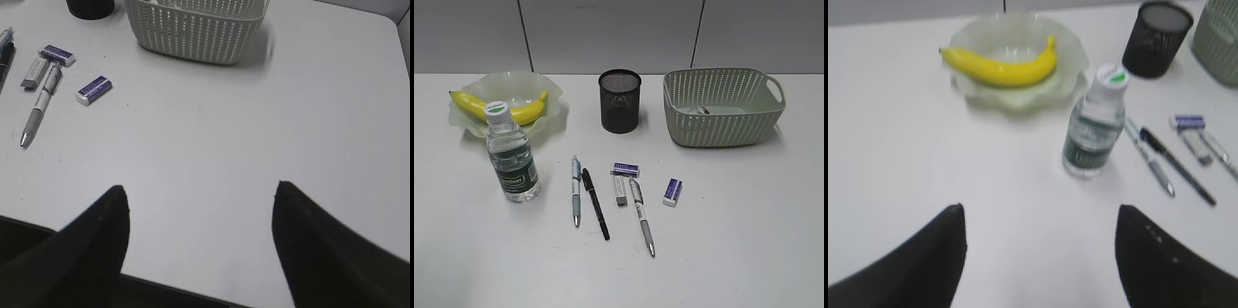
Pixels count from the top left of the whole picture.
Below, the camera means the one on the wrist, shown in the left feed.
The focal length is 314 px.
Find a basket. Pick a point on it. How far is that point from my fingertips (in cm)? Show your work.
Where the fingertips would meet: at (203, 207), depth ≈ 12.1 cm
Basket: at (199, 29), depth ≈ 43.8 cm
Forward = object depth - fingertip depth = 43.8 - 12.1 = 31.7 cm
Right of the fingertips ≈ -0.8 cm
Down from the fingertips ≈ -18.1 cm
Total distance = √(forward² + right² + down²) = √(31.7² + (-0.8)² + (-18.1)²) = 36.5 cm
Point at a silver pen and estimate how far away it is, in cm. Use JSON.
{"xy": [41, 111], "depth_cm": 40.7}
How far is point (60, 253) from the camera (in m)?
0.074
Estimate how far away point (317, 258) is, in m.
0.083
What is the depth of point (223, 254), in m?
0.333
